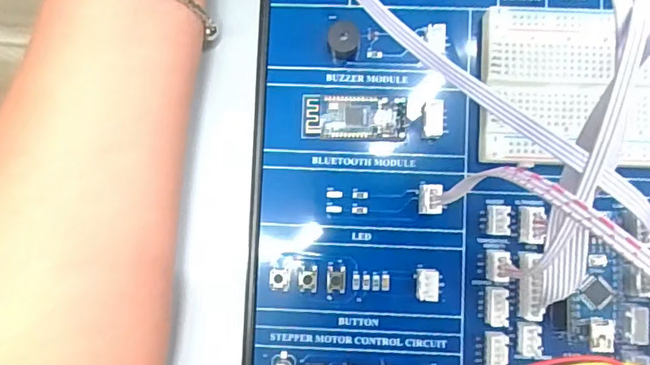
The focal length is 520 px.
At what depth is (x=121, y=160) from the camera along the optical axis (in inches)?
7.16

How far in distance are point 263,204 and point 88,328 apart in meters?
0.07

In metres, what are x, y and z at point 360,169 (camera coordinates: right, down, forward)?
(0.013, -0.005, 0.193)

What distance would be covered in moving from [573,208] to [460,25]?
0.10 meters

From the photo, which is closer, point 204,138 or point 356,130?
point 356,130

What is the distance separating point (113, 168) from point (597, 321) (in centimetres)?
17.1

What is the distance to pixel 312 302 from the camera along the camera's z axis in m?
0.19

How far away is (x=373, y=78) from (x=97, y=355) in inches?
5.36

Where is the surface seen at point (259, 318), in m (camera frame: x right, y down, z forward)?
(-0.024, 0.050, 0.191)

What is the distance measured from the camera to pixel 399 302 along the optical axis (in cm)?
19.0

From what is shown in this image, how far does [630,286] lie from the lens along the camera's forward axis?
0.18 meters

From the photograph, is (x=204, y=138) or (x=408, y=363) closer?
(x=408, y=363)

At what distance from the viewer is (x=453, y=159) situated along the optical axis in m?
0.19

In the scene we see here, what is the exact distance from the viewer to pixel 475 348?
0.619 ft

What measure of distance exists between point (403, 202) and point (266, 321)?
6.7 cm

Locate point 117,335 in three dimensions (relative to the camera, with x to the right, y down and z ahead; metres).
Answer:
(-0.071, 0.053, 0.180)

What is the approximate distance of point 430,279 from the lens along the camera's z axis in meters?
0.19

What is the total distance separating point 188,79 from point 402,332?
0.13 meters

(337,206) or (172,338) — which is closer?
(337,206)

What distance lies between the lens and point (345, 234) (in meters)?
0.19

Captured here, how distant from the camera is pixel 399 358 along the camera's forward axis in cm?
19.0
